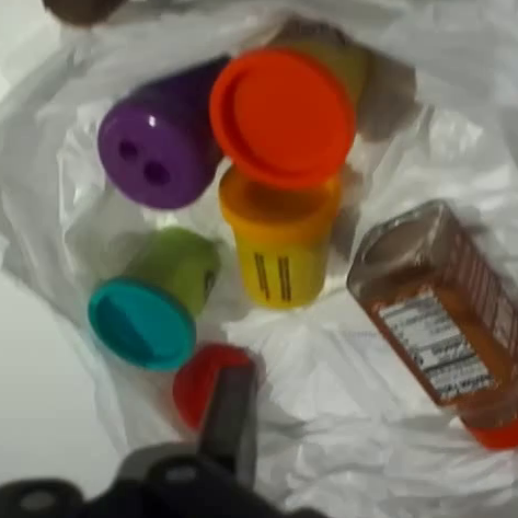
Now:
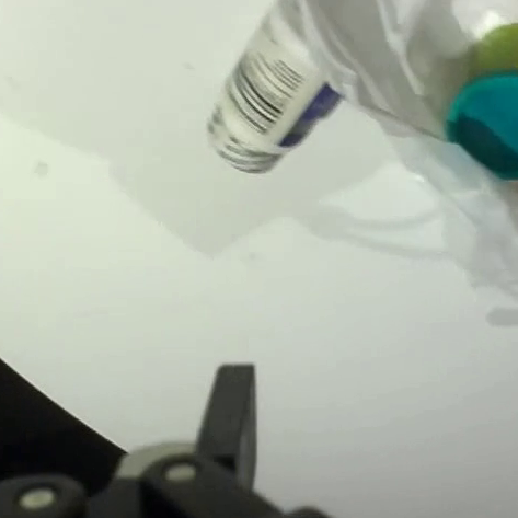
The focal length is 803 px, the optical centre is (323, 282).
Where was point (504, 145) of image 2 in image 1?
[139, 335]
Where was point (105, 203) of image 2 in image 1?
out of view
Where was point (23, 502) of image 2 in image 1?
on the gripper
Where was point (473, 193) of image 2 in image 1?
[100, 366]
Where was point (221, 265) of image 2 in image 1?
out of view
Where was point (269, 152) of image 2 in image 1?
out of view
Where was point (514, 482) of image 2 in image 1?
out of view
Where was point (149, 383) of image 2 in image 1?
out of view
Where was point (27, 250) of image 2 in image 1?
out of view
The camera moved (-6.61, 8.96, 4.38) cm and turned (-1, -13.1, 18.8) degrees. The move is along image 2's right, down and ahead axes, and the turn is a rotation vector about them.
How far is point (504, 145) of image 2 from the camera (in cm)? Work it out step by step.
Match in image 1: (139, 335)
Lens distortion: small
With the camera's turn undone = (139, 335) rotated by (1, 13.1, -18.8) degrees = (346, 346)
Disparity in y = 346 - 145 = 201 px
Pixels from centre = 346 - 282 = 64 px
Depth = (focal length * move down - pixels from centre * move ahead) / disparity = (803 * 8.96 - 64 * 4.38) / 201 = (7194.88 - 280.32) / 201 = 6914.56 / 201 = 34.4 cm
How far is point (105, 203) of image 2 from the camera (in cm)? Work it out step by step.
Match in image 1: out of view, so can't triangulate
Depth by eye ≈ 50.6 cm
